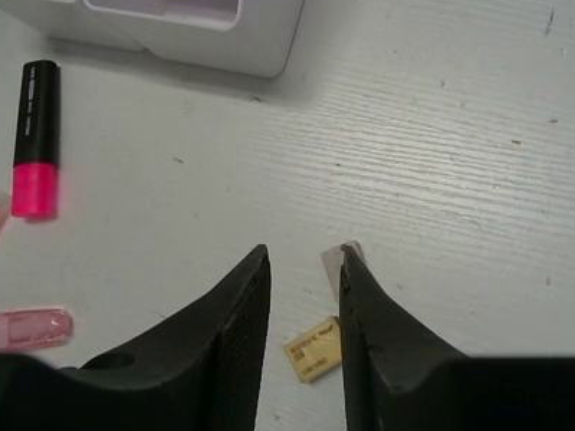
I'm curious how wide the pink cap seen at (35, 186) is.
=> 2.6 centimetres
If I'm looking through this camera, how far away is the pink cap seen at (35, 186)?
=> 35.4 centimetres
